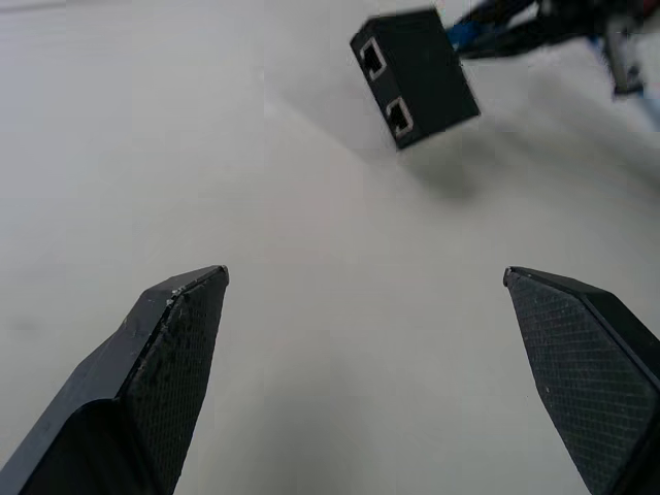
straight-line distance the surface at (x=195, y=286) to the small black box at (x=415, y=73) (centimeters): 17
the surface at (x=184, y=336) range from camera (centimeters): 7
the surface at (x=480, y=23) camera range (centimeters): 24
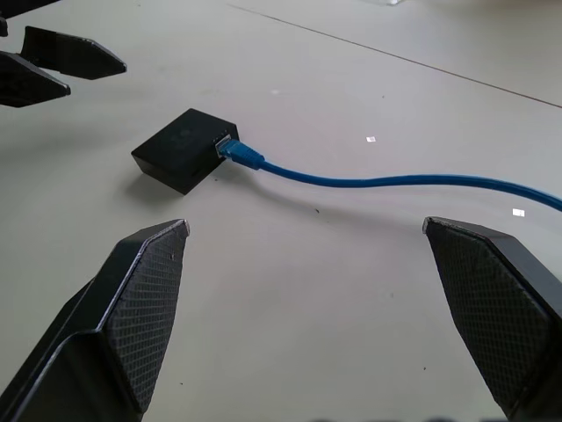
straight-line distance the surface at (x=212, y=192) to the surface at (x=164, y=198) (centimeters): 3
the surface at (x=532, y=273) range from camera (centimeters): 7
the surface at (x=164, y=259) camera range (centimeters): 8
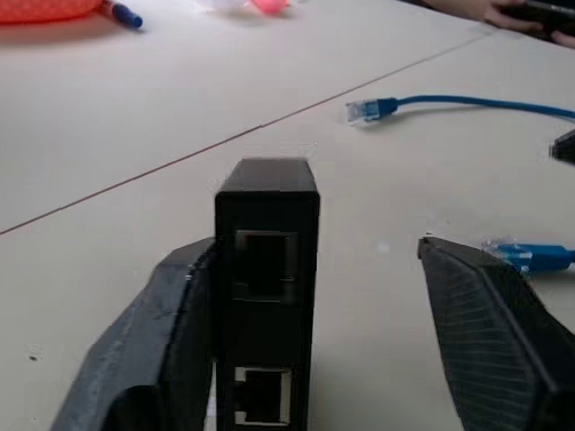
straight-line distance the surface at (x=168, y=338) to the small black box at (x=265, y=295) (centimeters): 3
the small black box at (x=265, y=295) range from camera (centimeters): 9
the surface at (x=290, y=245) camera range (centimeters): 9
